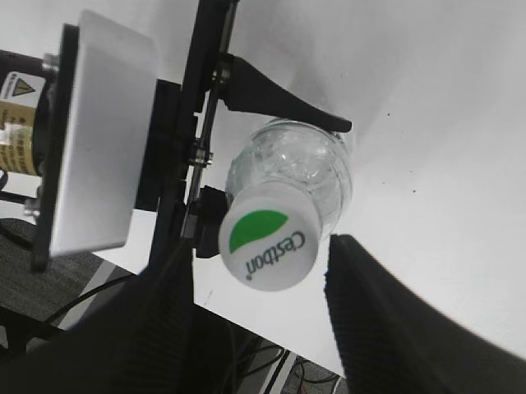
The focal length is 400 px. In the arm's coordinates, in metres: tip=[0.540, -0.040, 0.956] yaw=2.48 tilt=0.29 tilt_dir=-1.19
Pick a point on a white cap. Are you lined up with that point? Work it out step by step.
White cap: at (271, 227)
Going straight down, the gripper lands at: (261, 265)
Gap right in the image ≈ 0.002 m
Gap up in the image ≈ 0.012 m
Image right, in the arm's axes = (cos(yaw), sin(yaw)) = (cos(2.48), sin(2.48)) = (-0.789, 0.614)
Image up, in the arm's axes = (-sin(yaw), cos(yaw)) = (-0.614, -0.789)
Move = gap right × image right + gap up × image up = 0.002 × (-0.789, 0.614) + 0.012 × (-0.614, -0.789) = (-0.009, -0.008) m
Goal = tip + move = (0.540, -0.040) + (-0.009, -0.008) = (0.531, -0.048) m
Length of the move = √((-0.009)² + (-0.008)²) = 0.012 m
Lined up (within 0.02 m)? 0.012 < 0.02, so yes
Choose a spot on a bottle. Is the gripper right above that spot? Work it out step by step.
Bottle: at (289, 188)
Going straight down, the gripper lands at: (261, 265)
Gap right in the image ≈ 0.006 m
Gap up in the image ≈ 0.021 m
Image right, in the arm's axes = (cos(yaw), sin(yaw)) = (cos(2.48), sin(2.48)) = (-0.789, 0.614)
Image up, in the arm's axes = (-sin(yaw), cos(yaw)) = (-0.614, -0.789)
Move = gap right × image right + gap up × image up = 0.006 × (-0.789, 0.614) + 0.021 × (-0.614, -0.789) = (-0.018, -0.013) m
Goal = tip + move = (0.540, -0.040) + (-0.018, -0.013) = (0.522, -0.053) m
Length of the move = √((-0.018)² + (-0.013)²) = 0.022 m
Lined up (within 0.02 m)? 0.022 ≥ 0.02, so no
